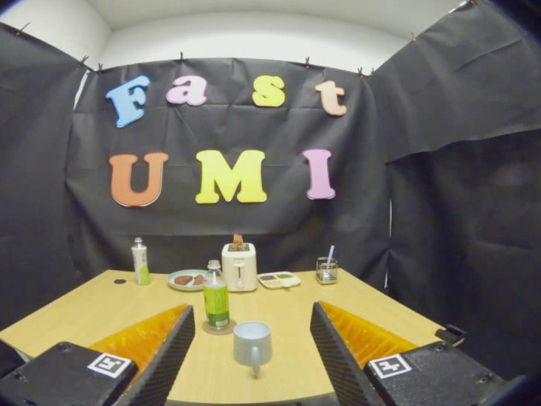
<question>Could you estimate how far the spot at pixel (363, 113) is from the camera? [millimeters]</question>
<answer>approx. 1327 mm</answer>
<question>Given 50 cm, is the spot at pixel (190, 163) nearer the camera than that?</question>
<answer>no</answer>
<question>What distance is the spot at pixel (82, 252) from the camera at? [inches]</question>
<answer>approx. 36.4 in</answer>
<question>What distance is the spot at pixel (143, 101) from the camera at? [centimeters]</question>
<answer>approx. 108.9 cm</answer>
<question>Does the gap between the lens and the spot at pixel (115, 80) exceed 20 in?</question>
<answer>yes</answer>
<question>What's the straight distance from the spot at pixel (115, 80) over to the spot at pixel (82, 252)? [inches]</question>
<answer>approx. 47.3 in</answer>
